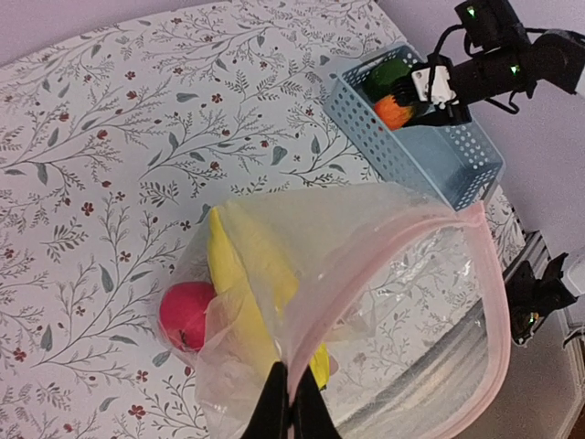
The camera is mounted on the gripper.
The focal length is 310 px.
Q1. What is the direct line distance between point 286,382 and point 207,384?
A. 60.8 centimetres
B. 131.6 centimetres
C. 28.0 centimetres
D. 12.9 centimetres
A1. C. 28.0 centimetres

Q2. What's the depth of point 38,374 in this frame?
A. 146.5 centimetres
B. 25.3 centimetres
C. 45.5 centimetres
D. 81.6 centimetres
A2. B. 25.3 centimetres

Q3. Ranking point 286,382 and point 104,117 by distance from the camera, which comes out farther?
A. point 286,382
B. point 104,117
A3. B. point 104,117

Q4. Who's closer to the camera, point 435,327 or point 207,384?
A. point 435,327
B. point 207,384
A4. B. point 207,384

